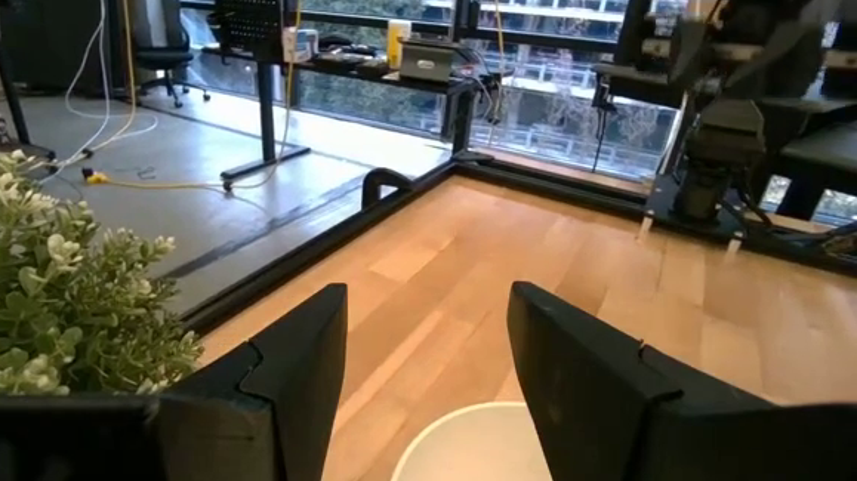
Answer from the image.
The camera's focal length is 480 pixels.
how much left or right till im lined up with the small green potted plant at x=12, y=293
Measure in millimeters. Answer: 147 mm left
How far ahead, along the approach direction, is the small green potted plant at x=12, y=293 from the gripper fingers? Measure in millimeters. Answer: ~56 mm
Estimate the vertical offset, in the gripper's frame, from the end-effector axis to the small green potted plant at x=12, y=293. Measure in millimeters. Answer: 27 mm down
